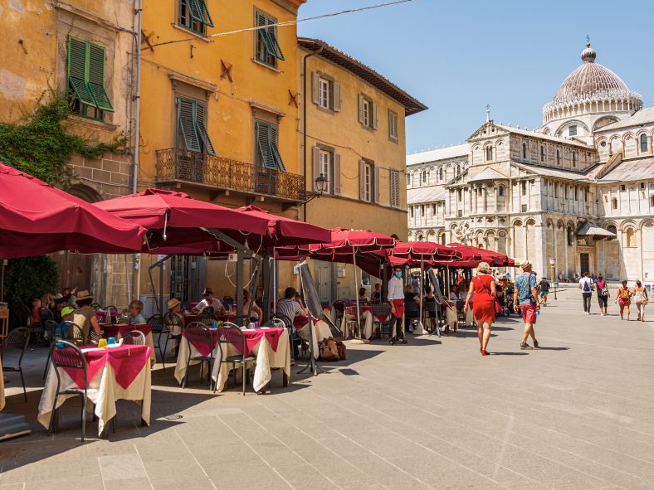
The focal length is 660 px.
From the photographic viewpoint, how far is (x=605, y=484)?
16.3 ft

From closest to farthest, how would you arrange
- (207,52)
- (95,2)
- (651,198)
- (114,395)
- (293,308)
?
1. (114,395)
2. (293,308)
3. (95,2)
4. (207,52)
5. (651,198)

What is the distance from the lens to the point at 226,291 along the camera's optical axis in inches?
766

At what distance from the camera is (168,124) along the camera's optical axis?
17032 mm

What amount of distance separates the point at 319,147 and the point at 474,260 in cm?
682

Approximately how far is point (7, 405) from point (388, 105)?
80.5 ft

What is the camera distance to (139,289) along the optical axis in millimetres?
15850

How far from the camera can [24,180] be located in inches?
259

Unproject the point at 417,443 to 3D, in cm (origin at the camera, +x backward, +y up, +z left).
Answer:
(-605, -178, -80)

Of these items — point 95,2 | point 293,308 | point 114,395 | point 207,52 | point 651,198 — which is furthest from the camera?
point 651,198

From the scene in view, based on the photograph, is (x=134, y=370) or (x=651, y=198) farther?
(x=651, y=198)

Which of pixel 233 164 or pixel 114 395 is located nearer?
pixel 114 395

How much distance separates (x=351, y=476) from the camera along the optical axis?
504 centimetres

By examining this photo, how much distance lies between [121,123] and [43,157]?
101 inches

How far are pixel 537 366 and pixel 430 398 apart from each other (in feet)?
12.8

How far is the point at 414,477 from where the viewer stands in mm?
5027

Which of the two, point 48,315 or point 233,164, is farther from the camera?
point 233,164

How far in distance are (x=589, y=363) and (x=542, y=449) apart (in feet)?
21.5

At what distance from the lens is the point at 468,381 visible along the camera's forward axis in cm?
964

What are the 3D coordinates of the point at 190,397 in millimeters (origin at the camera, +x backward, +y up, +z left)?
(-8145, -1885, 1695)

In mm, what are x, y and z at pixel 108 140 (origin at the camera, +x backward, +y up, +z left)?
(-15303, 2493, 5216)

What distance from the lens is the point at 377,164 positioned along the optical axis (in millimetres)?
28597

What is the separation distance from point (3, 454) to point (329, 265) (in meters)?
20.0
